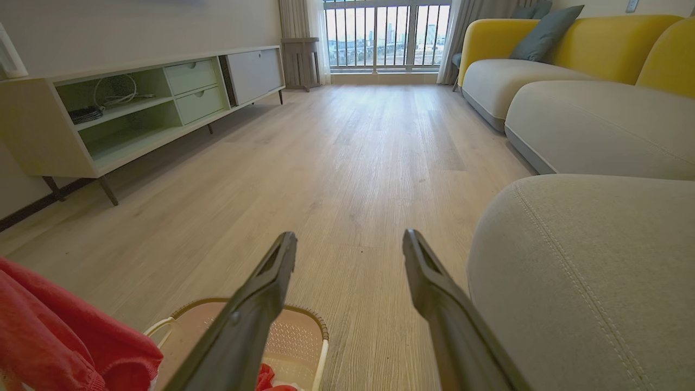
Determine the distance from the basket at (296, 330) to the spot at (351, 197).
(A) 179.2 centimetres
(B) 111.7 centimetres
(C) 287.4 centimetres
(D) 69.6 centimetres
(D) 69.6 centimetres
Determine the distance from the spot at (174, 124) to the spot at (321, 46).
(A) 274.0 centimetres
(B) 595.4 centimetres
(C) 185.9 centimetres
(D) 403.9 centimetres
(A) 274.0 centimetres
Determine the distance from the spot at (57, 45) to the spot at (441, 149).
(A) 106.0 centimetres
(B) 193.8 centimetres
(B) 193.8 centimetres
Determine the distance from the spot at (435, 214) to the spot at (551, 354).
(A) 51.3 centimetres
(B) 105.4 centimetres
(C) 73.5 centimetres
(C) 73.5 centimetres
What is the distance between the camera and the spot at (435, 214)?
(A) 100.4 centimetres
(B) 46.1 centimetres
(A) 100.4 centimetres
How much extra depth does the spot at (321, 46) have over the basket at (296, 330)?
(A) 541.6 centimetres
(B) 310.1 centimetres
(B) 310.1 centimetres
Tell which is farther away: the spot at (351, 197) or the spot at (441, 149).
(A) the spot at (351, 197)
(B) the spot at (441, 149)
(B) the spot at (441, 149)
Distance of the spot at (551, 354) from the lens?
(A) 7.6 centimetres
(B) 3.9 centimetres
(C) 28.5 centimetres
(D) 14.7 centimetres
(C) 28.5 centimetres
